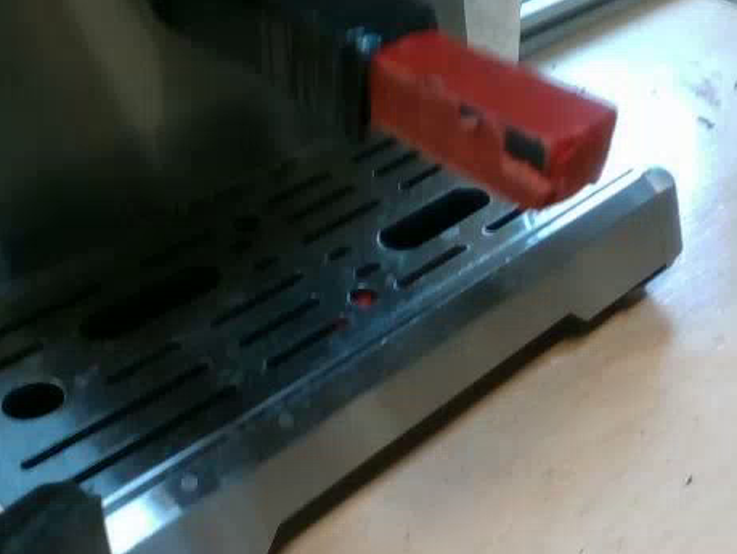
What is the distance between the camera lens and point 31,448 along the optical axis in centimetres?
30.2

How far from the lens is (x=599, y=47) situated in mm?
648

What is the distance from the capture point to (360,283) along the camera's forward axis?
1.191ft

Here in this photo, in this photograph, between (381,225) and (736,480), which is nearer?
(736,480)

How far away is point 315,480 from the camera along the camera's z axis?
31.9 centimetres

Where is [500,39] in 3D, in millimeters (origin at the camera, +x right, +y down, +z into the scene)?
(74, -133, 555)

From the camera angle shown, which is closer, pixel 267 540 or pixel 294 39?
pixel 294 39

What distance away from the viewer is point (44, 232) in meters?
0.36

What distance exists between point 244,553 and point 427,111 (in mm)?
177

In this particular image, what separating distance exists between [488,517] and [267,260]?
0.13m

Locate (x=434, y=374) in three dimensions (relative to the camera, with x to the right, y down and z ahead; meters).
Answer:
(0.024, 0.035, 0.347)

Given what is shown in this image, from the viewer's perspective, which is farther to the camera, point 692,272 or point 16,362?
point 692,272

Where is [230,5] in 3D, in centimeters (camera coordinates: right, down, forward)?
(-2.9, -5.8, 21.5)

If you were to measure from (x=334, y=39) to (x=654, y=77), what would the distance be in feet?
1.52

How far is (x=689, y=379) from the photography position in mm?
392

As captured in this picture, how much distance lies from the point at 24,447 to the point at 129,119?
130mm

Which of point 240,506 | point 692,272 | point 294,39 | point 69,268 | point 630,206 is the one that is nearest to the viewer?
point 294,39

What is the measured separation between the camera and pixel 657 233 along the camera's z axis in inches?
16.51

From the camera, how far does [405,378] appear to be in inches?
13.25

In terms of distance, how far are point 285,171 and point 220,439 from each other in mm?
158

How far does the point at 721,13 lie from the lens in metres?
0.69

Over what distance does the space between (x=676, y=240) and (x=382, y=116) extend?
10.85 inches

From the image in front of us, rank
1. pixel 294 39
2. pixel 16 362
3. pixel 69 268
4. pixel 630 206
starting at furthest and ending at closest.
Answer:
pixel 630 206 → pixel 69 268 → pixel 16 362 → pixel 294 39
